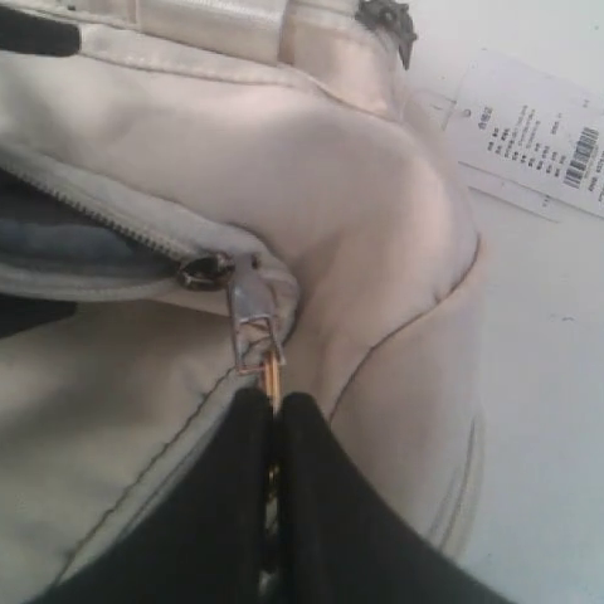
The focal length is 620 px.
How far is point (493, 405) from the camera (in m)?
0.310
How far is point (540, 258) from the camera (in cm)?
31.2
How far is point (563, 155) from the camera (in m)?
0.313
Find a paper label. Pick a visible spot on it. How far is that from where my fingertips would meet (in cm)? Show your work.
Where the fingertips would meet: pixel (272, 441), depth: about 12.0 cm
Paper label: pixel (524, 126), depth: about 31.4 cm
Forward = object depth - fingertip depth = 31.4 - 12.0 = 19.4 cm
Right of the fingertips: about 12.6 cm
Down from the fingertips: about -10.8 cm
Distance = sqrt(forward^2 + right^2 + down^2) = sqrt(19.4^2 + 12.6^2 + (-10.8)^2) = 25.5 cm
